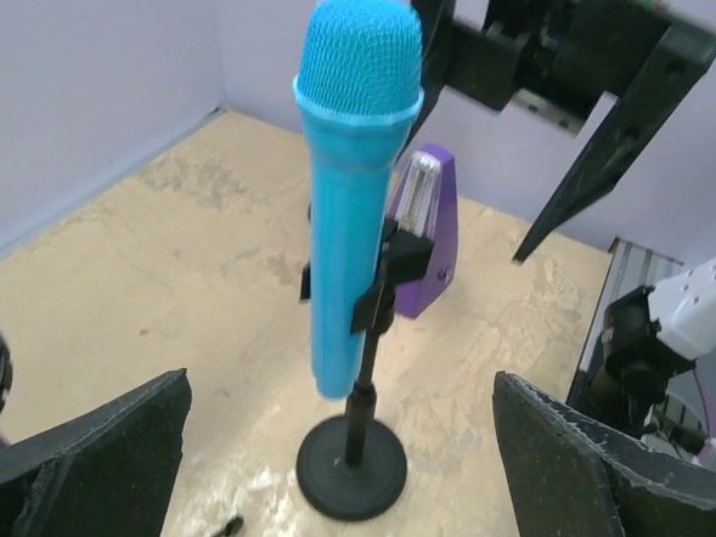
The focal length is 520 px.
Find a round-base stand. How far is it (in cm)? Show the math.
Position in the image: (351, 492)
Edge pixels: (296, 461), (404, 477)
Span in the image = sqrt((404 - 296)**2 + (477 - 461)**2) = 109 px
Real span ~ 10.7 cm
Depth = focal length * real span / span in the image = 520 * 10.7 / 109 = 51.0 cm
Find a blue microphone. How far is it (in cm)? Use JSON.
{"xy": [359, 79], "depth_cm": 18.2}
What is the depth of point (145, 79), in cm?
80.3
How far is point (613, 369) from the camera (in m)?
0.512
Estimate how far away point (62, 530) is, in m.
0.083
